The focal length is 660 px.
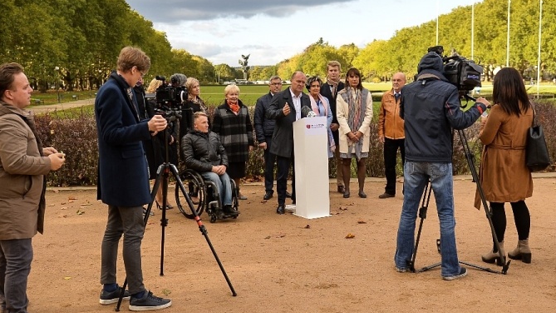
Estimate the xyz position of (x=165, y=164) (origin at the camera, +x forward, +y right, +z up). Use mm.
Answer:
(5252, -885, -63)

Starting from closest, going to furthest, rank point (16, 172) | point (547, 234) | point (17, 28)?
point (16, 172) < point (547, 234) < point (17, 28)

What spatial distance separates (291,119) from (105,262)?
14.5 feet

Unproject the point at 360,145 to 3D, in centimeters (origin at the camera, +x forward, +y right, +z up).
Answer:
(1032, 130, 18)

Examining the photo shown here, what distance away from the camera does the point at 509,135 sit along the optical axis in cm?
591

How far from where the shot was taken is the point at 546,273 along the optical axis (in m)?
6.05

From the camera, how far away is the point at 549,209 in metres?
9.12

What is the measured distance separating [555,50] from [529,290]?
64.4 meters

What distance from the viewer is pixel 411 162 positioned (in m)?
5.84

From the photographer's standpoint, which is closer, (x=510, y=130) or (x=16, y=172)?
(x=16, y=172)

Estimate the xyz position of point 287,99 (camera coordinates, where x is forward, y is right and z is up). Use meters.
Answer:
(9.31, 0.14, 0.81)

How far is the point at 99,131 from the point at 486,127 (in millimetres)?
3382

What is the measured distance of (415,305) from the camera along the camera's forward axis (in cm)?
525

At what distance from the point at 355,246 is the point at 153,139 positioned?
10.2ft

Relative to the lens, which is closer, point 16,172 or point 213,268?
point 16,172

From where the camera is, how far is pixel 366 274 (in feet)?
20.2

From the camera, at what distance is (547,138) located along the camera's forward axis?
13315 mm

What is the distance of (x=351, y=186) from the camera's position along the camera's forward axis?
454 inches

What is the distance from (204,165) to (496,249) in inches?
157

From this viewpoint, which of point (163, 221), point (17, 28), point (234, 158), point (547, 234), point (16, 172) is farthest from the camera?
point (17, 28)

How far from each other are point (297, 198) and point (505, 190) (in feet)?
11.5

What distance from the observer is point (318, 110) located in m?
9.46
